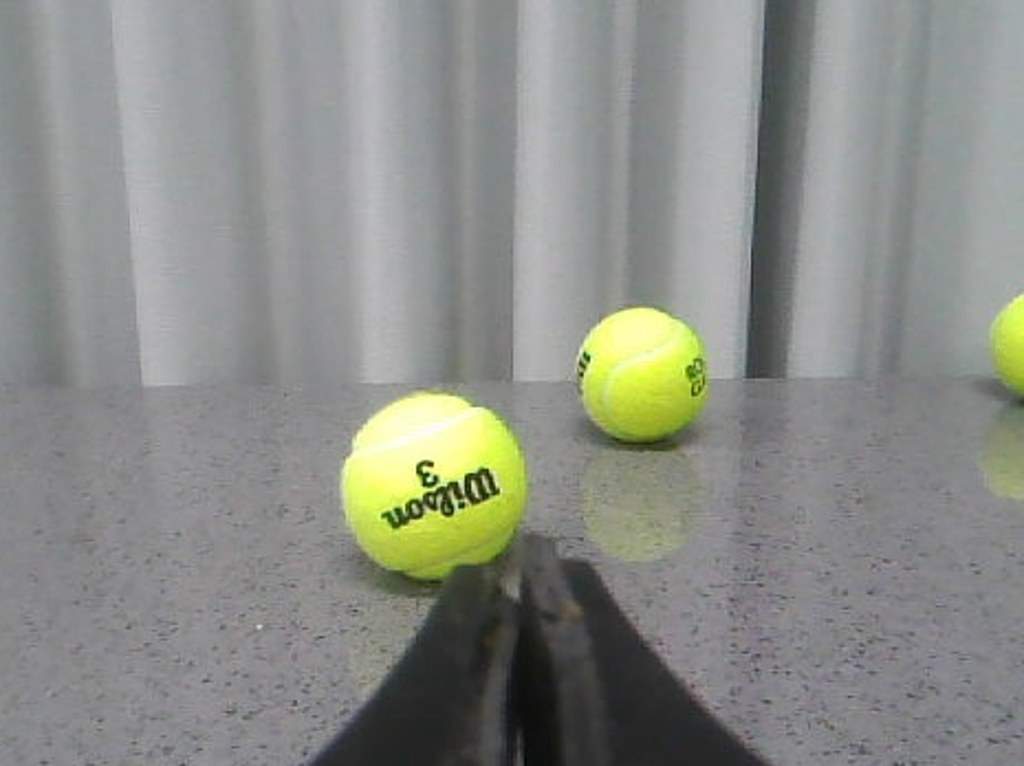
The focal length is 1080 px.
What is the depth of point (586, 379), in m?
0.548
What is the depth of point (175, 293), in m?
0.667
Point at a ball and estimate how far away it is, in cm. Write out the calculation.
Location: (432, 469)
Endpoints: (433, 392), (433, 577)
Size in pixels = 577 - 392 = 185 px
Physical size ~ 6.7 cm
Distance from the camera = focal length * physical size / size in pixels = 1080 * 6.7 / 185 = 39.1 cm
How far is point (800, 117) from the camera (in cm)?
65.3
